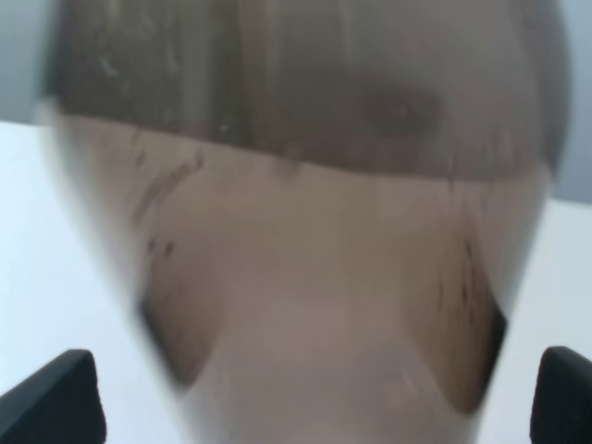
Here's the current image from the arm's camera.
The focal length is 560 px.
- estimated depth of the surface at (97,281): 309 mm
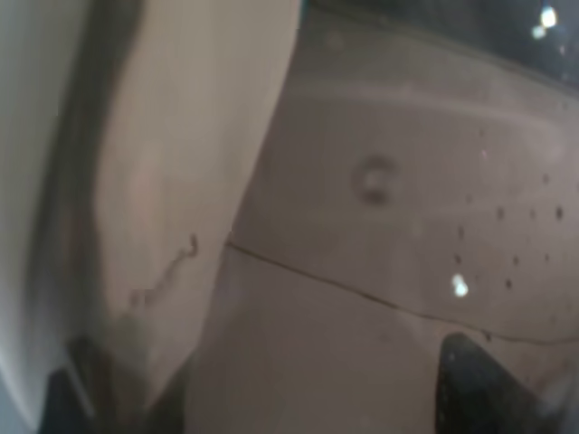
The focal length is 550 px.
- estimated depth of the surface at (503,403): 90 mm
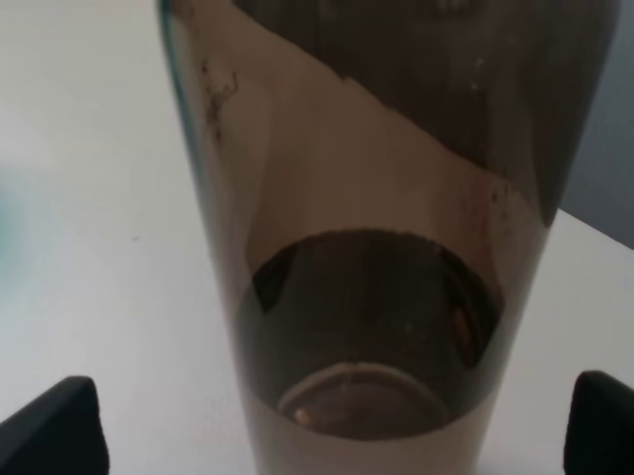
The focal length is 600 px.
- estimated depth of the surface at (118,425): 204 mm
